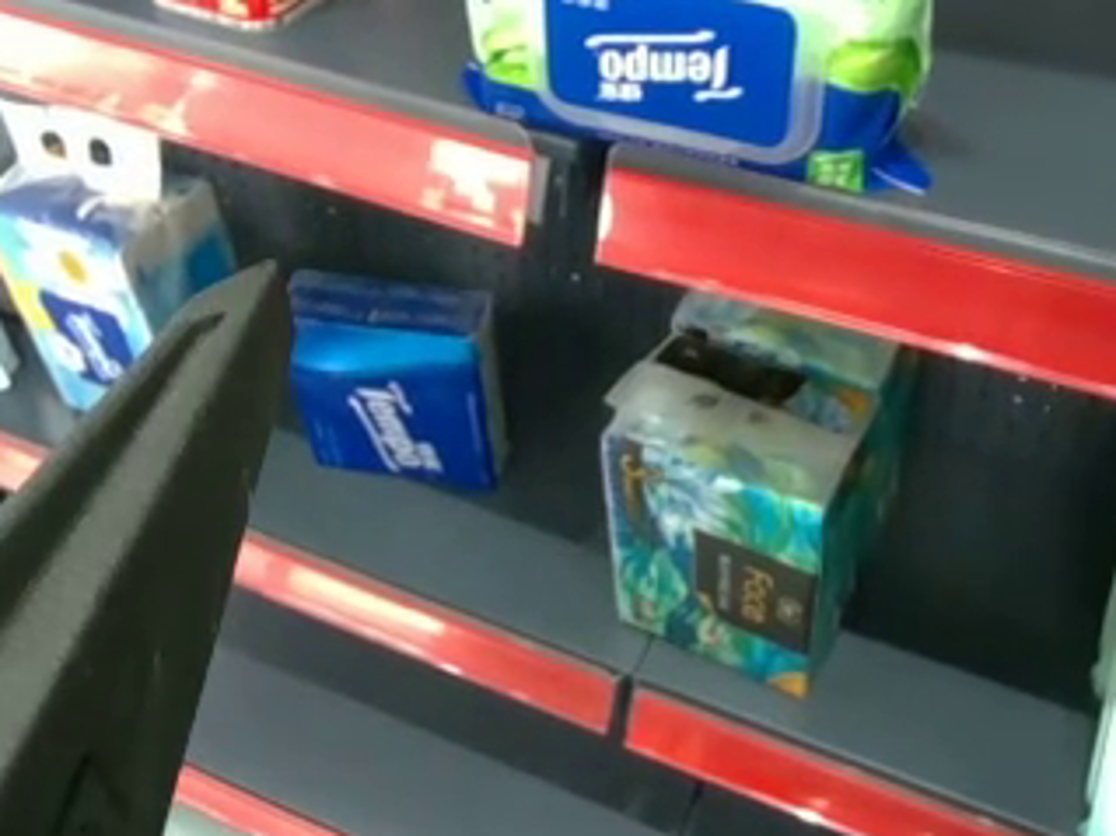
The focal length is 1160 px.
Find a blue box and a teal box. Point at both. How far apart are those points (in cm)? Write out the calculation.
Blue box: at (393, 362), depth ≈ 72.0 cm
Teal box: at (106, 260), depth ≈ 70.2 cm
Offset across the image ≈ 18.3 cm
Depth offset = 72.0 - 70.2 = 1.8 cm
Straight-line distance = √(offset across the image² + depth offset²) = √(18.3² + 1.8²) = 18.4 cm
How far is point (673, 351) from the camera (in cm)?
64.0
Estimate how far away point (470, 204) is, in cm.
46.0
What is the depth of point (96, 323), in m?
0.745
